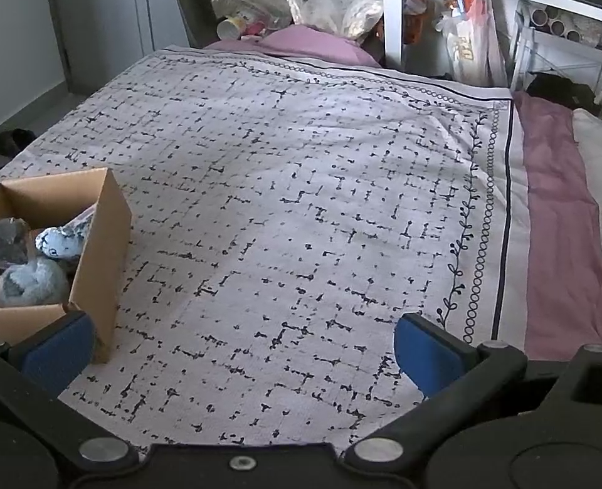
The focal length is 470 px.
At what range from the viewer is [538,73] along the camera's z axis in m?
1.166

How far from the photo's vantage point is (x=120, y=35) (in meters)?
1.557

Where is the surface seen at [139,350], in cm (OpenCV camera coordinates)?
(-15.1, 10.4, 42.2)

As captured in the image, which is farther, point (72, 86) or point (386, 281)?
point (72, 86)

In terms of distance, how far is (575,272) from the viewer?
47.0 cm

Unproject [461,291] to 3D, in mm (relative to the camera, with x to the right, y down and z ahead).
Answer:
(172, 52, 483)

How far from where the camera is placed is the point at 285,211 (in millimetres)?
559

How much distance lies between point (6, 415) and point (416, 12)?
112.2 centimetres

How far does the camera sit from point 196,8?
1.018m

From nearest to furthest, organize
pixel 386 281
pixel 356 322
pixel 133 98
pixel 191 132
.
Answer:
1. pixel 356 322
2. pixel 386 281
3. pixel 191 132
4. pixel 133 98

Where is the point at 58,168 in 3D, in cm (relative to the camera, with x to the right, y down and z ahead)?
(-36.5, -11.1, 63.5)

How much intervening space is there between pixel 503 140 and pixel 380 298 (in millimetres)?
403

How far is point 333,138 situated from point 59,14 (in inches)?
61.56

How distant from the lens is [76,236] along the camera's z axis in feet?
1.400

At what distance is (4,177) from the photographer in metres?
0.613

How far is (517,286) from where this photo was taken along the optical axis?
48.7 centimetres

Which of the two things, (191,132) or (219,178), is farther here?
(191,132)

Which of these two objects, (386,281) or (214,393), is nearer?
(214,393)

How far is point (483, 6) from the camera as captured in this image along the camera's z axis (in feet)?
3.278

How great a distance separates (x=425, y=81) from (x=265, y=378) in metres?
0.644

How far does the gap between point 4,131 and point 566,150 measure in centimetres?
171.2

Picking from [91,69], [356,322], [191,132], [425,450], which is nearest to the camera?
[425,450]

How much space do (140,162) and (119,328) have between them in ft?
0.960
